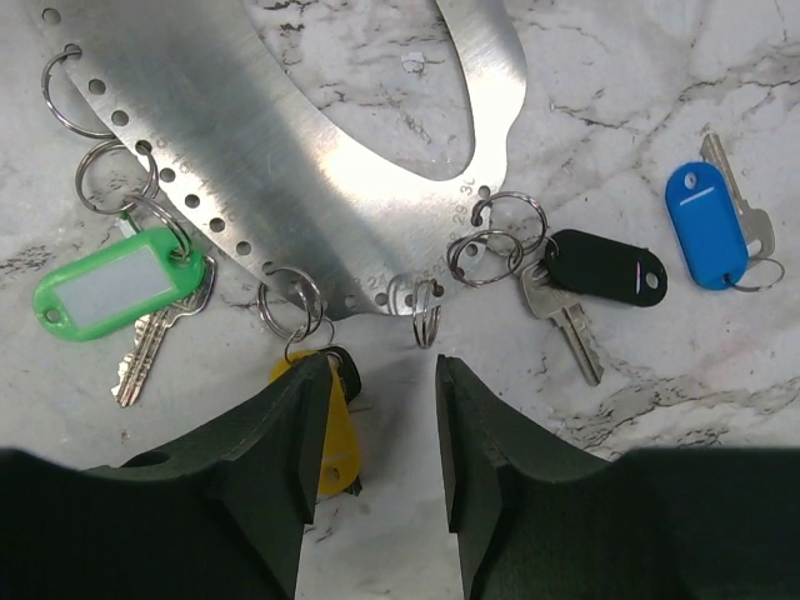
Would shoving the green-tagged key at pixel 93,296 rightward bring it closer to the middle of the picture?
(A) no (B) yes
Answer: (B) yes
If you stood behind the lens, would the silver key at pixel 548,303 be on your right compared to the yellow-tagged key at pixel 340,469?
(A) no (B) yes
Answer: (B) yes
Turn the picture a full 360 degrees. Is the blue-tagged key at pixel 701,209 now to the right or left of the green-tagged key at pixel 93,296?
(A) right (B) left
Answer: (A) right
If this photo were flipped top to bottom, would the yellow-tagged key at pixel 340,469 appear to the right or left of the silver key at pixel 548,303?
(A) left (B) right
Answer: (A) left
